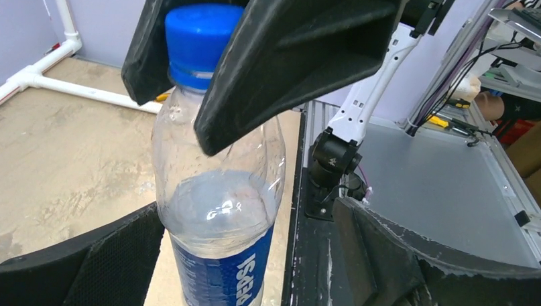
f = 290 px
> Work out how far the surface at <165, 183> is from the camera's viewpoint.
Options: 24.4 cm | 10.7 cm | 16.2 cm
10.7 cm
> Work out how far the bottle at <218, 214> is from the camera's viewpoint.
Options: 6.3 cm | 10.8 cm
10.8 cm
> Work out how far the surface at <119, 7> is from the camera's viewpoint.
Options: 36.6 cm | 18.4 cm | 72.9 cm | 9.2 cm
72.9 cm
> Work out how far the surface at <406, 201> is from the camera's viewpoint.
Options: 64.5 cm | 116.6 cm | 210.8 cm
64.5 cm
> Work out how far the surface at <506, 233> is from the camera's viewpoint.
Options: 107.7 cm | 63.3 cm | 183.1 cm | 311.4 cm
63.3 cm
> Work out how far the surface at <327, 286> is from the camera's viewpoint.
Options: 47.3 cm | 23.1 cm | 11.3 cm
47.3 cm
